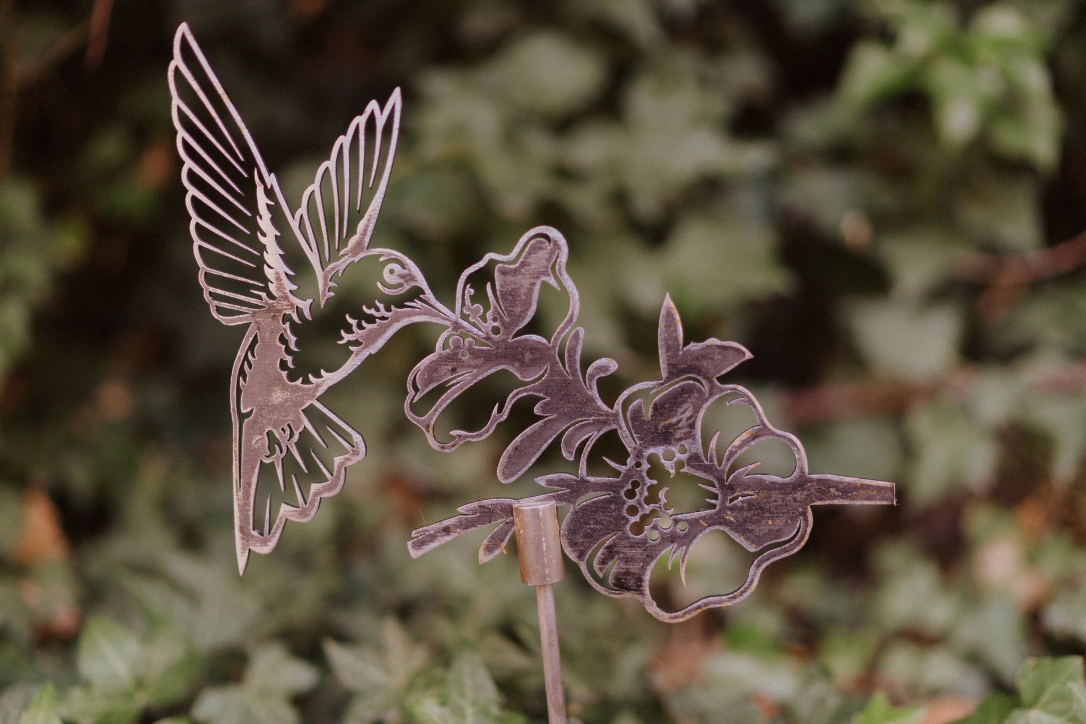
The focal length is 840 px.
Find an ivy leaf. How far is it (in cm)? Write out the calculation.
Position in the image: (907, 337)
Endpoints: (852, 329), (957, 345)
Apparent size = √((957 − 852)² + (345 − 329)²) = 106 px
Real size ≈ 7.1 cm
Distance from the camera = focal length × real size ÷ apparent size = 840 × 7.1 ÷ 106 = 56.3 cm
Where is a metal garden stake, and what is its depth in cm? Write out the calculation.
Position in the image: (467, 356)
Endpoints: (190, 210), (782, 557)
Apparent size = √((782 − 190)² + (557 − 210)²) = 686 px
Real size ≈ 25.4 cm
Distance from the camera = focal length × real size ÷ apparent size = 840 × 25.4 ÷ 686 = 31.1 cm
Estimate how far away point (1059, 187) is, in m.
0.602
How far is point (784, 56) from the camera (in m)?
0.615
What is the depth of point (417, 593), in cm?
47.4
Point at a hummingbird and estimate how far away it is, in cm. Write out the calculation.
Position in the image: (273, 289)
Endpoints: (186, 24), (307, 519)
Apparent size = √((307 − 186)² + (519 − 24)²) = 510 px
Real size ≈ 19.5 cm
Distance from the camera = focal length × real size ÷ apparent size = 840 × 19.5 ÷ 510 = 32.1 cm
